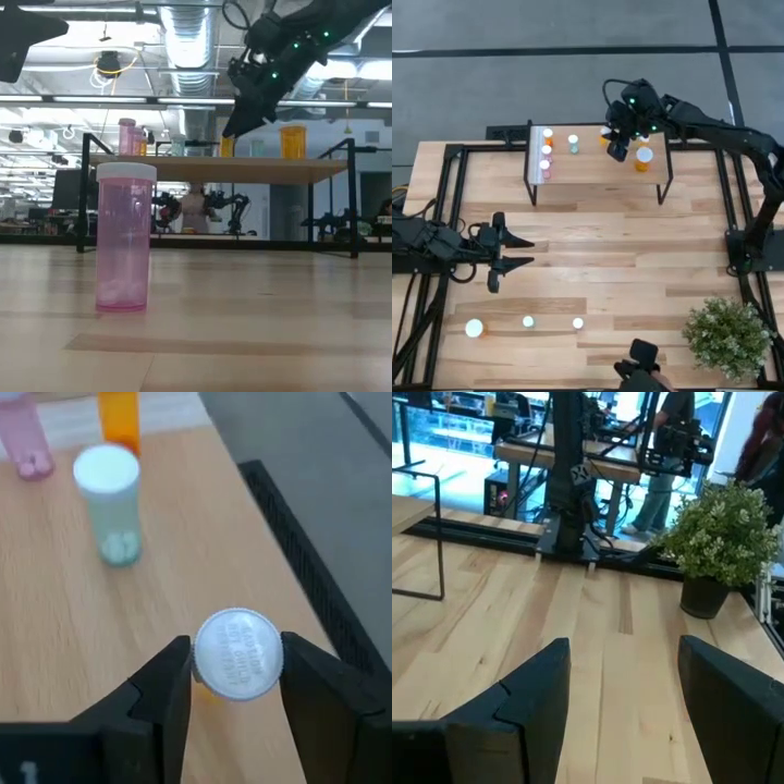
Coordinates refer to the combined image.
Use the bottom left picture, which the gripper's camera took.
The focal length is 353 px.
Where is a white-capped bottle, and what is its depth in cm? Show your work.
Position in the image: (236, 654)
Edge pixels: (238, 608), (238, 700)
Apparent size = 700 − 608 = 92 px
Actual size ≈ 2.6 cm
Distance = focal length × actual size ÷ apparent size = 353 × 2.6 ÷ 92 = 10.0 cm
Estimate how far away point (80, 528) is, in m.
0.199
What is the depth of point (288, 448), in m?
1.567
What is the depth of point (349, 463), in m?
1.566
